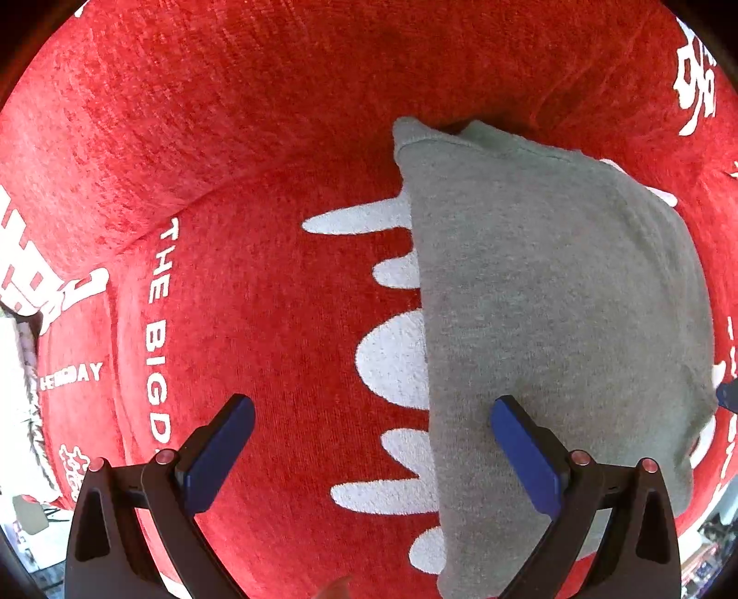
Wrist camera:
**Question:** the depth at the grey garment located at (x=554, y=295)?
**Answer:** roughly 12.3 centimeters

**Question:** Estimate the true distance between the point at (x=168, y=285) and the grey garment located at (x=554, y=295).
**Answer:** roughly 30.0 centimeters

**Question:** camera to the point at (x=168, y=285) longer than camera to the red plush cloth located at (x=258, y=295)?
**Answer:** yes

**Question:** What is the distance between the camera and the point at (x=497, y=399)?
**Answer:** roughly 10.8 centimeters

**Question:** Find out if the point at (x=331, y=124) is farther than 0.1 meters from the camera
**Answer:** yes

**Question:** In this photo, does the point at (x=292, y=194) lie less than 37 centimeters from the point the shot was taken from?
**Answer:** yes

